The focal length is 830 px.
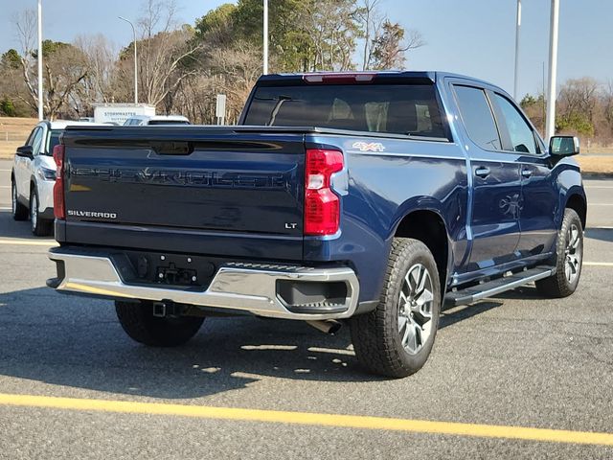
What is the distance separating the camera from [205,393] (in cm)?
485

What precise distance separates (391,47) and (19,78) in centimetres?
3501

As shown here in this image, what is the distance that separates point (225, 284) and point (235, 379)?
2.92 feet

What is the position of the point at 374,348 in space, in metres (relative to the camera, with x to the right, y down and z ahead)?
(0.40, 0.70, 4.93)

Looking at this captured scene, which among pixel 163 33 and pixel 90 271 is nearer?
pixel 90 271

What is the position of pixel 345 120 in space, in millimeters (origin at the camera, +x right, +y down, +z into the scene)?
(298, -841, 6387)

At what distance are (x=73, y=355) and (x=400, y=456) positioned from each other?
2.70 meters

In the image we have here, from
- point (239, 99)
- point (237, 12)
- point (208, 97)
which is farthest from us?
point (237, 12)

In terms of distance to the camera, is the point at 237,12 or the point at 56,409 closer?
the point at 56,409

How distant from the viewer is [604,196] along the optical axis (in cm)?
2092

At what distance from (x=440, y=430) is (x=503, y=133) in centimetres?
331

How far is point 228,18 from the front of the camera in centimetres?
6588

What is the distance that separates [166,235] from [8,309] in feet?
9.85

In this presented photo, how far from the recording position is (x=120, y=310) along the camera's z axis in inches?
228

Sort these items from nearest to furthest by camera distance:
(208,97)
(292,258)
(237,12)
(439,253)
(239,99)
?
1. (292,258)
2. (439,253)
3. (239,99)
4. (208,97)
5. (237,12)

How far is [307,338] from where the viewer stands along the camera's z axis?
626cm

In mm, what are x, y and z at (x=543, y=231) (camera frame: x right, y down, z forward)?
(2062, 12, 7242)

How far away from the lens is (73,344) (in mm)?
5941

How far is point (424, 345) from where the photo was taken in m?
5.27

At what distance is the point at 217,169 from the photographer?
4555 mm

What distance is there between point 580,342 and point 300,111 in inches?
109

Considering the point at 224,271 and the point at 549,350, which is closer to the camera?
the point at 224,271

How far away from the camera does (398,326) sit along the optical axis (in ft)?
16.5
